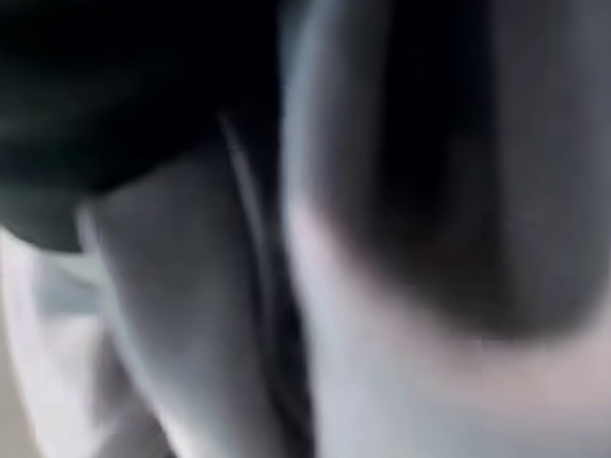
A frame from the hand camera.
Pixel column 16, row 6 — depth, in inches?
2.2 in
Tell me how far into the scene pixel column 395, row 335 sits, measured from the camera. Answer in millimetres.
59 mm
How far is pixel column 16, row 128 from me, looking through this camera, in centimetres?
6.6 cm
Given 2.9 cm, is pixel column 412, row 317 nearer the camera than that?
no
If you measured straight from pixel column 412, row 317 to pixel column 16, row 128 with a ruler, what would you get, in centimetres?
4.3 cm
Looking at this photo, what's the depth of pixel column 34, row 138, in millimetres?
67 mm
